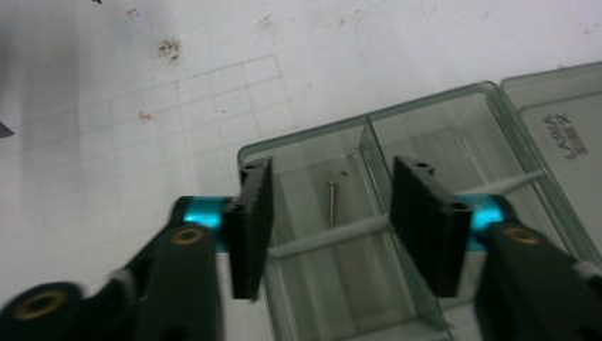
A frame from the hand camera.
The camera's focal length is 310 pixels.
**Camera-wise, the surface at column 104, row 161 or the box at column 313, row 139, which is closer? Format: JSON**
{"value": "box at column 313, row 139"}

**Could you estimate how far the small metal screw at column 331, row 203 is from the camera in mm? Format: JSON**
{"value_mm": 176}

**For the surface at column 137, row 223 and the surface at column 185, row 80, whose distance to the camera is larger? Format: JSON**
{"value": "surface at column 185, row 80"}

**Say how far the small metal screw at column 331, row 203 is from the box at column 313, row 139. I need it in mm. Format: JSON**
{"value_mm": 42}

